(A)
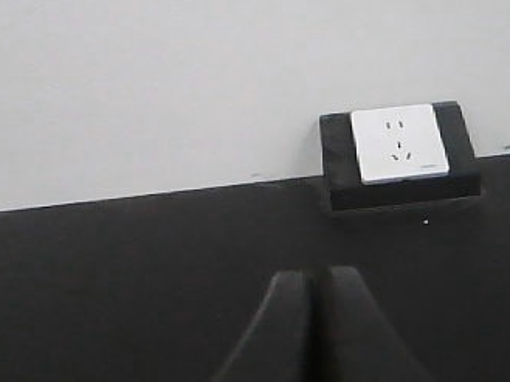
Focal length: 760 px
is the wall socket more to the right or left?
Right.
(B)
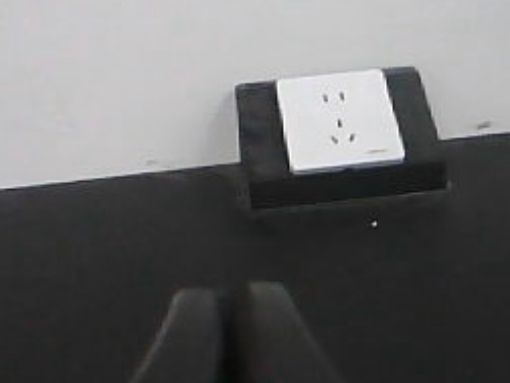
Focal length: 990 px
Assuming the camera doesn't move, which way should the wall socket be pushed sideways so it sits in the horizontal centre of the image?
Left.
